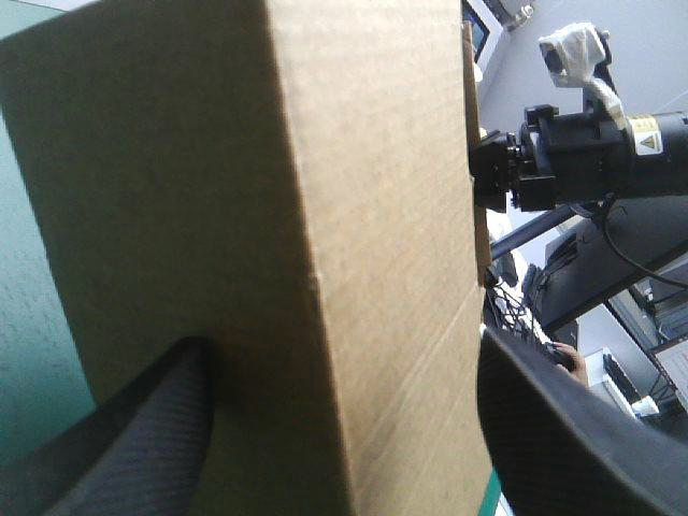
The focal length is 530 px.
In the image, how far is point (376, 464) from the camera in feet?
0.416

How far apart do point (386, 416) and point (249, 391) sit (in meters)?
0.036

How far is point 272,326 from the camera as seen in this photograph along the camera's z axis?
0.108m

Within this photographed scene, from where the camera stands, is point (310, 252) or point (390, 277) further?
point (390, 277)

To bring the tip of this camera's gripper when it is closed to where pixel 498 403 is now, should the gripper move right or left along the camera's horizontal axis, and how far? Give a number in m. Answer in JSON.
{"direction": "right", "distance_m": 0.030}

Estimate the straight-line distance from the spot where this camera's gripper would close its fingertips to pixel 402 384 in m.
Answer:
0.029

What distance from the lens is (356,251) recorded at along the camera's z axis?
4.56 inches

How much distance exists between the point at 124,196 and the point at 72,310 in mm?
43

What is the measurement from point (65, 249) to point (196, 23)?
70mm

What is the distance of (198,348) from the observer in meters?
0.108

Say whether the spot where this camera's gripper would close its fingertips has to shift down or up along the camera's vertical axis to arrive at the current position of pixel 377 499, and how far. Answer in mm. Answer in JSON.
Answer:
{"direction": "down", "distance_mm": 33}

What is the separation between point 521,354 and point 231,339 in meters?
0.059

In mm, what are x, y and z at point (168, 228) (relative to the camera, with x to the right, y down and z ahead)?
(-36, -1, 112)

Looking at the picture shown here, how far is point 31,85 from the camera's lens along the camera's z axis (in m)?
0.117

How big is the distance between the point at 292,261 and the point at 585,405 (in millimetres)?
54

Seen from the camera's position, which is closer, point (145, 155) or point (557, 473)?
point (557, 473)

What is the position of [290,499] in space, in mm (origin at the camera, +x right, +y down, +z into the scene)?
(-11, 62, 123)

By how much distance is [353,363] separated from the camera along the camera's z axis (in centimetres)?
11.5

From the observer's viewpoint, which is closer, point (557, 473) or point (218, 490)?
point (557, 473)

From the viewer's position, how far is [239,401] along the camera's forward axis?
120mm

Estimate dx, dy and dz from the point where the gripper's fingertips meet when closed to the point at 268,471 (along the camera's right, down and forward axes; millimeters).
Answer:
(-18, 24, 4)

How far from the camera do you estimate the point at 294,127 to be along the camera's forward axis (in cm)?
9.3

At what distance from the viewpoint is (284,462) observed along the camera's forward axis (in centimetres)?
12.0

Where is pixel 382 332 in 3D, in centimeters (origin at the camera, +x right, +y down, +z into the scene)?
(1.0, 2.5, 12.9)

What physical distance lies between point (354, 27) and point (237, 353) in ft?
0.243
